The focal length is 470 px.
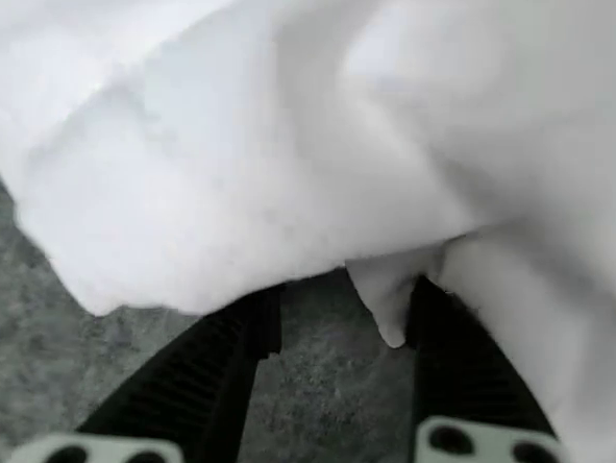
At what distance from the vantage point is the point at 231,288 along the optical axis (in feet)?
0.36

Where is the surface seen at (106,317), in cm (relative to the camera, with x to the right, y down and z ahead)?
(-5.4, 2.3, 12.7)

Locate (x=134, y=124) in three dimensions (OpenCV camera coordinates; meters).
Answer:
(-0.038, -0.024, 0.104)

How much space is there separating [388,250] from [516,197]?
0.108ft

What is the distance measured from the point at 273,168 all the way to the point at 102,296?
0.05m

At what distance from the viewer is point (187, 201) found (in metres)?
0.11

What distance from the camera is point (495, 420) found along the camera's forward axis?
8.3cm

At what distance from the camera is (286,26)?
99 millimetres

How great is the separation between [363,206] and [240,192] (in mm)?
28

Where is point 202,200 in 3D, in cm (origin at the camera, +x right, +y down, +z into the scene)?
(-2.4, -0.7, 10.6)

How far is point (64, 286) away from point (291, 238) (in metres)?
0.06

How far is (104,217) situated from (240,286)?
1.34 inches

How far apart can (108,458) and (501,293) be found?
0.10 metres

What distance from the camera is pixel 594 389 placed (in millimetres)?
129

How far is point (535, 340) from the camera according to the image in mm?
128

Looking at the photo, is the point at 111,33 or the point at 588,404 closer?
the point at 111,33

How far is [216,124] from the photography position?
10.3cm

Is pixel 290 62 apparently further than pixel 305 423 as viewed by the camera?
No

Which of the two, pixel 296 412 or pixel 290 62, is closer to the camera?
pixel 290 62

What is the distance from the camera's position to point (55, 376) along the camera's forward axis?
0.428 feet

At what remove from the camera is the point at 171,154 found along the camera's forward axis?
0.10 metres
